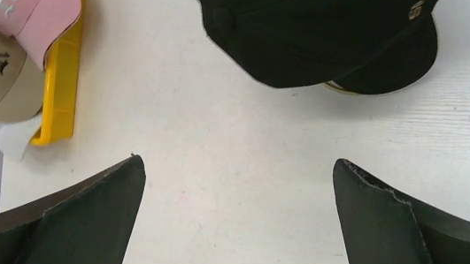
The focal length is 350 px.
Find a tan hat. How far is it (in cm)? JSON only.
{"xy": [5, 78], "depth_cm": 60.5}
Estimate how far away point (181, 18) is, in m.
0.530
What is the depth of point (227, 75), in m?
0.482
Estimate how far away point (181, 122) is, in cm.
51.8
